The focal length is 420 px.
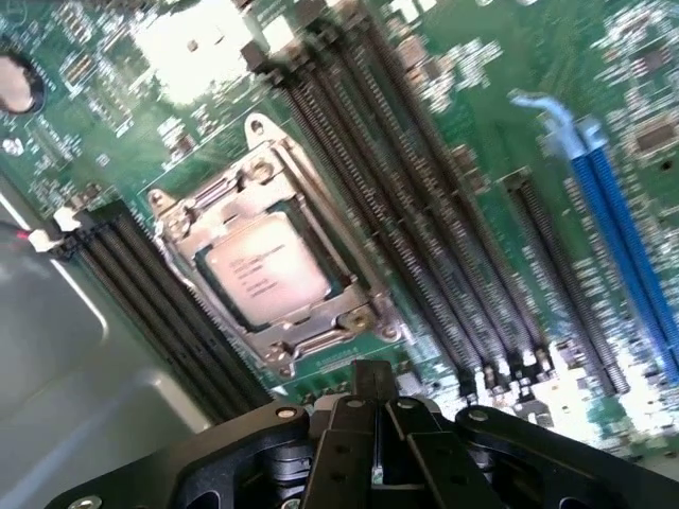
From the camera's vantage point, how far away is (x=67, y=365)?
0.181 meters

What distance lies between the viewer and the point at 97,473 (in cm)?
17.5

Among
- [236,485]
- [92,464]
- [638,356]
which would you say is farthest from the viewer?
[92,464]

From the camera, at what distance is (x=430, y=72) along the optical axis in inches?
5.16

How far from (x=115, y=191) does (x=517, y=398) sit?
185 millimetres

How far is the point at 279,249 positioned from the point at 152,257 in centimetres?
6.4

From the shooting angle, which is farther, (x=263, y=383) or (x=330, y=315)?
(x=263, y=383)

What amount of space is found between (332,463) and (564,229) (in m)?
0.111

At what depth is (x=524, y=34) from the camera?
12.1cm

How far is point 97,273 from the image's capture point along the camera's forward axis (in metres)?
0.195

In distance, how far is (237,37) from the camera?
0.460 feet

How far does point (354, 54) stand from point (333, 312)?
0.094 metres

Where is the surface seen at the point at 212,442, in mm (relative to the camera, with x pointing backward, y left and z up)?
(-91, 28, -40)

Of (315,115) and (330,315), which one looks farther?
(330,315)

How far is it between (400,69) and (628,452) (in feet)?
0.585

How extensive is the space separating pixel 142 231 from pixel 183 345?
0.059 meters

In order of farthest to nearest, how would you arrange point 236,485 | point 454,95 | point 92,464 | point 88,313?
point 88,313
point 92,464
point 454,95
point 236,485

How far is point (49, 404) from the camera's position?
0.555 ft

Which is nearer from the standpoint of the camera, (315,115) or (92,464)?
(315,115)

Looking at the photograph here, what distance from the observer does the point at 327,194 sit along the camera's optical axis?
15.4cm

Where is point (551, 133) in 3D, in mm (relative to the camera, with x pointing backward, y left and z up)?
(-130, -67, 40)

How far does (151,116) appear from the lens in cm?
16.0

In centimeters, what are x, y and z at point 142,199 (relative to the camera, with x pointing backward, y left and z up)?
(-17.7, 8.4, 2.5)
